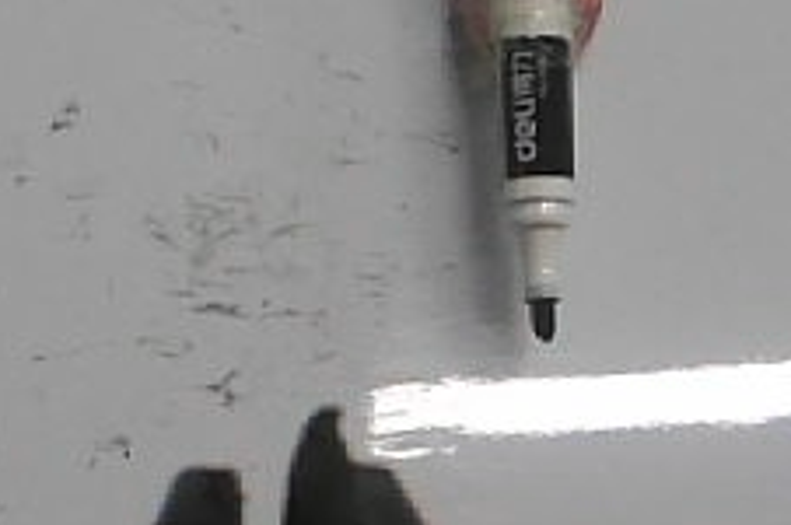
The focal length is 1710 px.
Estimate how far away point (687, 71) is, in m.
0.357
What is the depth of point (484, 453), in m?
0.342
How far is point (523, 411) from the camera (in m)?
0.344
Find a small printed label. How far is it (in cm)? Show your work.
Pixel: (537, 64)
Opposite edges: (537, 40), (537, 173)
Size in pixels = 173 − 40 = 133 px
Real size ≈ 2.6 cm
Distance = focal length × real size / size in pixels = 1710 × 2.6 / 133 = 33.4 cm
